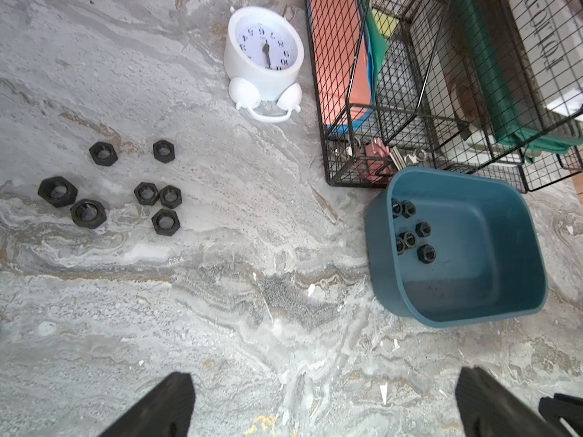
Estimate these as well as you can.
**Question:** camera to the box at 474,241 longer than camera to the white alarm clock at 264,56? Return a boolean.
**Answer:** true

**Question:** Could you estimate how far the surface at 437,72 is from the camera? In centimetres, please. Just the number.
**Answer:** 39.6

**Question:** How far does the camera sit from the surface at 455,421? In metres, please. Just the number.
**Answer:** 0.303

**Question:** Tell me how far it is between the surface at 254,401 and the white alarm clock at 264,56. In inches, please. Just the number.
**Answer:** 13.0

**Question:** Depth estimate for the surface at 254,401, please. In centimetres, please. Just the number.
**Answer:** 25.5

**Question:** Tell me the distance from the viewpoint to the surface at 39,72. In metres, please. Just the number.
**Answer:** 0.282

